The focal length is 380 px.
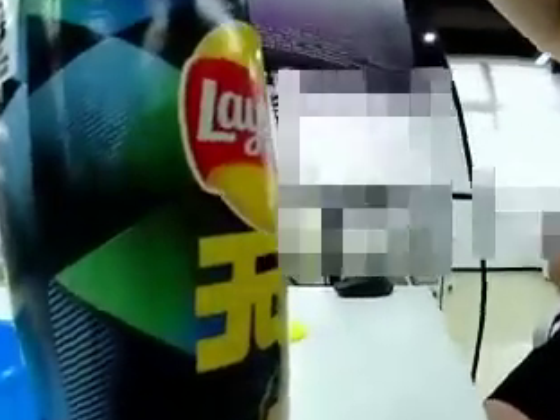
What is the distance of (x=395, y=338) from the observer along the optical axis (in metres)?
0.382

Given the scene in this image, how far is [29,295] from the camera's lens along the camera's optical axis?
0.057 meters

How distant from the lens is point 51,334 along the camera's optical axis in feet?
0.183

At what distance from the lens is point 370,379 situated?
29.2 centimetres

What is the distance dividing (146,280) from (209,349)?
0.016m

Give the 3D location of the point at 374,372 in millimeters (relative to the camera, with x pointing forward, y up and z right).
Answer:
(305, -134, 89)

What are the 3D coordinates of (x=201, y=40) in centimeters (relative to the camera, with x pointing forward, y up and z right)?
(6.8, 3.4, -1.3)

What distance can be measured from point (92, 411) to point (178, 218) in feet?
0.126

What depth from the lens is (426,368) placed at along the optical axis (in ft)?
0.980

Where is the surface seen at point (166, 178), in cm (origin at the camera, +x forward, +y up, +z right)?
(6.1, 0.5, -1.9)

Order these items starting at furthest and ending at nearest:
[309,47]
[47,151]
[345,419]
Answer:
[309,47]
[345,419]
[47,151]

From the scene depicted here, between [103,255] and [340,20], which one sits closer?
[103,255]

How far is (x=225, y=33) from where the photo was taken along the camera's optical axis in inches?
2.86

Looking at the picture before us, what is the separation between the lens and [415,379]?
282 mm

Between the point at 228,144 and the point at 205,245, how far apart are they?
0.064 feet

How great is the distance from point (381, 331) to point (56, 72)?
0.418 m

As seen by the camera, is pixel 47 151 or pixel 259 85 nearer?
pixel 47 151

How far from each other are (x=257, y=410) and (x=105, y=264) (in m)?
0.041

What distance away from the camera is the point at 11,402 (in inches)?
5.81

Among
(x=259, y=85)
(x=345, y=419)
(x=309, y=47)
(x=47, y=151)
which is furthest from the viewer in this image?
(x=309, y=47)

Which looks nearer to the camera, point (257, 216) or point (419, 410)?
point (257, 216)

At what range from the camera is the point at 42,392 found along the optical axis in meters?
0.057
